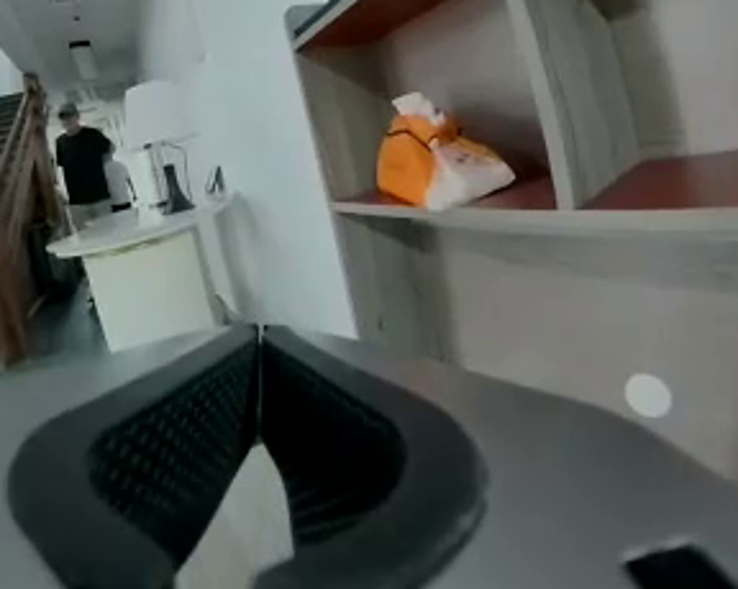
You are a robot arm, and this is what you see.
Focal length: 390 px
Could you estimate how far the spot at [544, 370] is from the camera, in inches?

It's roughly 19.3 in from the lens.

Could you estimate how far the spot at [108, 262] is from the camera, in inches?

It's roughly 31.8 in from the lens.

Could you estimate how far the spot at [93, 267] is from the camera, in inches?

It's roughly 32.0 in from the lens.

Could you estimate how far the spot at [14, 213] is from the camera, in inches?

It's roughly 85.1 in from the lens.

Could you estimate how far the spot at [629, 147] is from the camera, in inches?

It's roughly 10.9 in from the lens.

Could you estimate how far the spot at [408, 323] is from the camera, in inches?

It's roughly 23.7 in from the lens.

